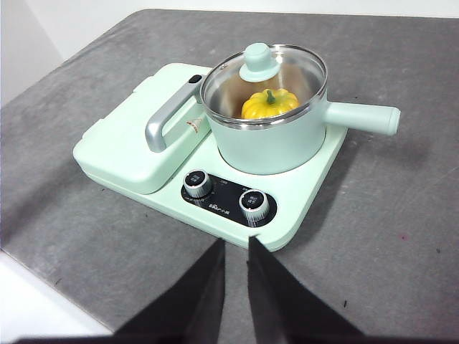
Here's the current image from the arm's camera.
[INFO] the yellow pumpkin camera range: 432 mm
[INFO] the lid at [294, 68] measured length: 154 mm
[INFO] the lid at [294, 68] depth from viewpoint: 425 mm
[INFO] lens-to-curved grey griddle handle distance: 428 mm
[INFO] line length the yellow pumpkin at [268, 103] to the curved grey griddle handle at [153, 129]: 156 mm
